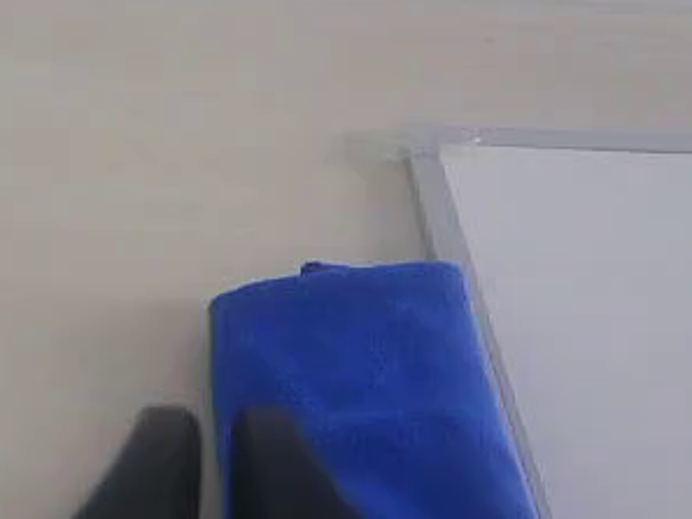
Prompt: Where along the depth axis is the point at (152, 43), counting from the camera?
[A] 57 cm
[B] 107 cm
[C] 199 cm
Response: [A]

Prompt: I need to know which is nearer the camera, the point at (45, 173) or the point at (166, 73).
[A] the point at (166, 73)
[B] the point at (45, 173)
Response: [B]

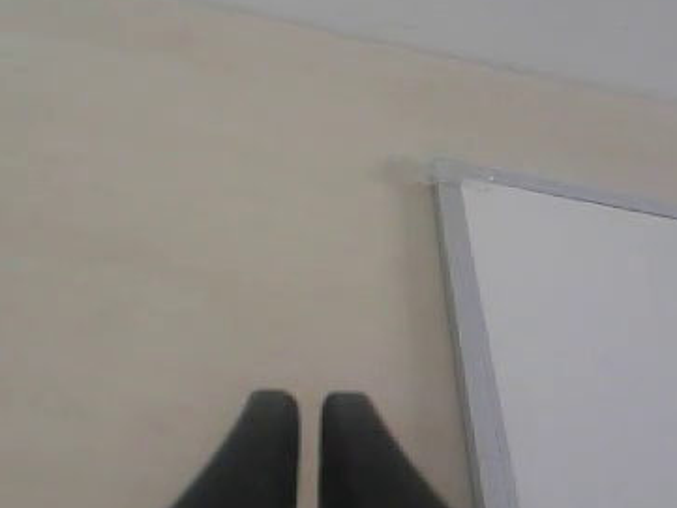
Prompt: Where along the depth axis is the point at (162, 349), counting from the camera?
[A] 37 cm
[B] 75 cm
Response: [A]

Prompt: I need to know which is nearer the camera, the point at (44, 336) or the point at (8, 505).
[A] the point at (8, 505)
[B] the point at (44, 336)
Response: [A]

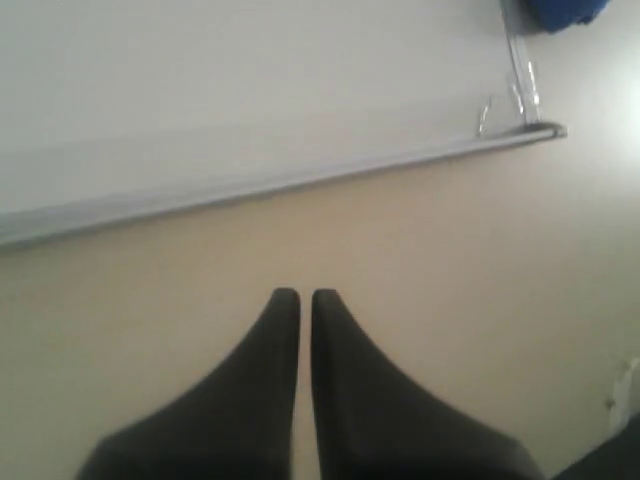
Prompt: Where along the depth axis is the point at (488, 180), counting from the camera?
[A] 21 cm
[B] 13 cm
[C] 32 cm
[D] 50 cm
Response: [C]

Prompt: I need to know which is nearer the camera, the point at (210, 80) or the point at (500, 178).
[A] the point at (500, 178)
[B] the point at (210, 80)
Response: [B]

